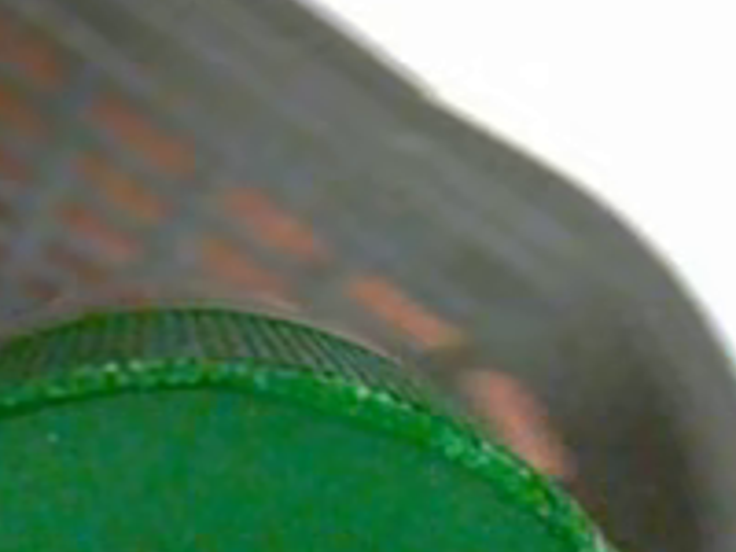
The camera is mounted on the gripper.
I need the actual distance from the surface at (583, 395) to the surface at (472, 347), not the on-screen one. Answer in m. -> 0.027
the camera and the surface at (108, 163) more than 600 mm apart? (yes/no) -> no
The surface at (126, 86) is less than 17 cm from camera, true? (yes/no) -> no
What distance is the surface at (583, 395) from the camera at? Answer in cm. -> 24.5
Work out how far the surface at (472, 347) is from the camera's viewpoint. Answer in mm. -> 261
